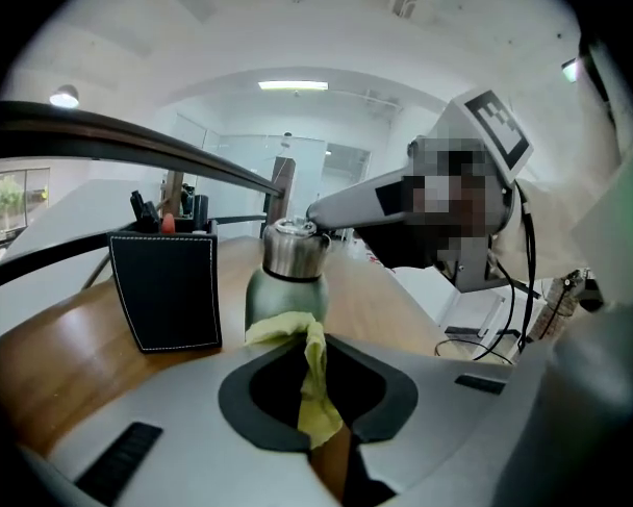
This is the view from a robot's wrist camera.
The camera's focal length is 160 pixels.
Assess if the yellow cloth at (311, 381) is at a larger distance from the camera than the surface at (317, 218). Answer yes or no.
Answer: No
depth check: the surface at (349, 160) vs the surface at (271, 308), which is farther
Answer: The surface at (349, 160)
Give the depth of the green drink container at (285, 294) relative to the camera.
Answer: 10.9cm
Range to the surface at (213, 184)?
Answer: 315.9cm
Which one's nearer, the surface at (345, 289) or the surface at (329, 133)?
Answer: The surface at (345, 289)
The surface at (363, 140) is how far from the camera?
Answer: 272.2cm
